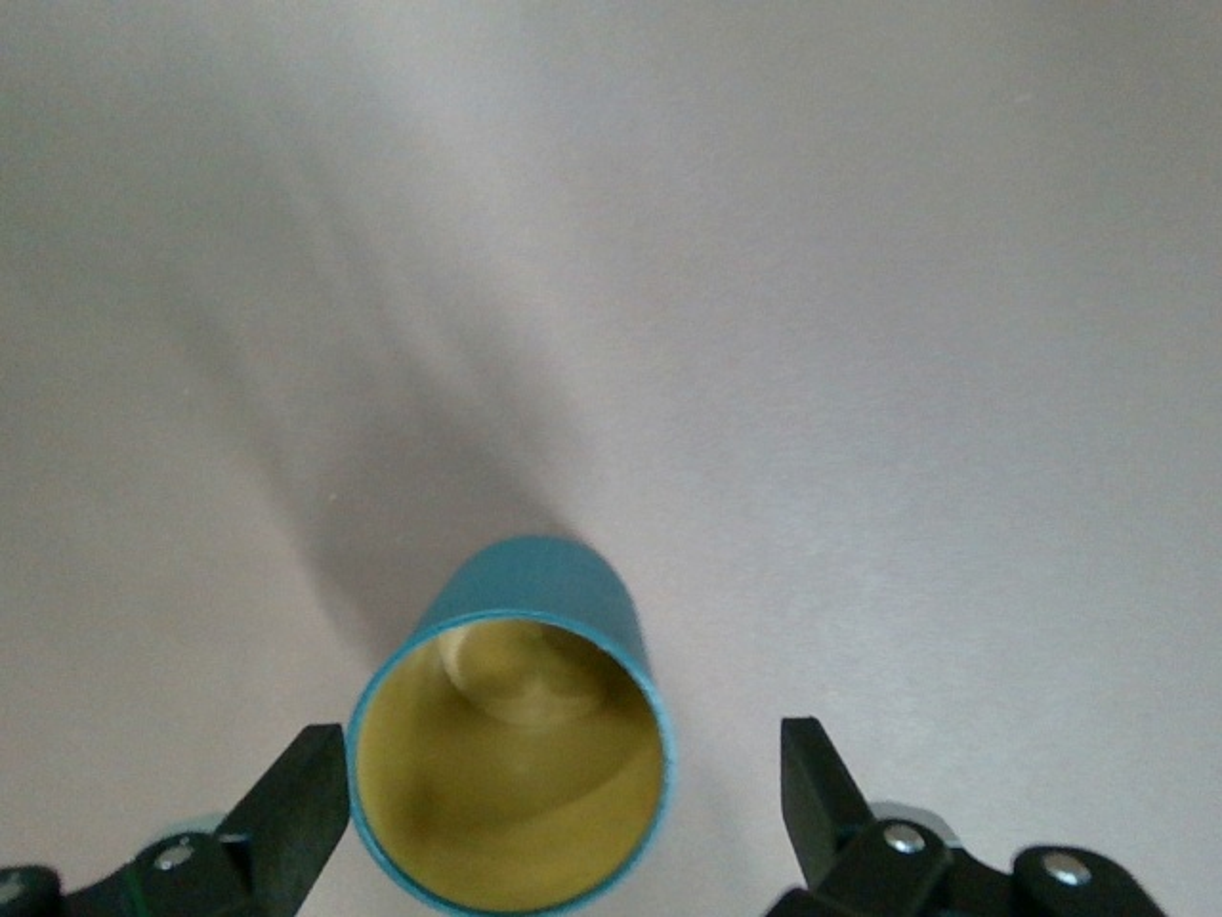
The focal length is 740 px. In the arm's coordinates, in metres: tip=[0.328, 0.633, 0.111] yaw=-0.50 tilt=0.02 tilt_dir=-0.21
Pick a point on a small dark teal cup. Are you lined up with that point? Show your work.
Small dark teal cup: at (510, 765)
Spot straight below the gripper: (578, 590)
Error right in the picture ≈ -0.023 m
Error up in the picture ≈ -0.054 m
Picture right, in the arm's axes = (cos(yaw), sin(yaw)) = (cos(-0.50), sin(-0.50)) = (0.878, -0.479)
Picture up, in the arm's axes = (-sin(yaw), cos(yaw)) = (0.479, 0.878)
Move = error right * picture right + error up * picture up = -0.023 * (0.878, -0.479) + (-0.054) * (0.479, 0.878) = (-0.046, -0.036) m
Goal = tip + move = (0.328, 0.633) + (-0.046, -0.036) = (0.282, 0.597) m
Length of the move = sqrt((-0.046)^2 + (-0.036)^2) = 0.058 m
Lined up (within 0.02 m)? 0.058 >= 0.02, so no
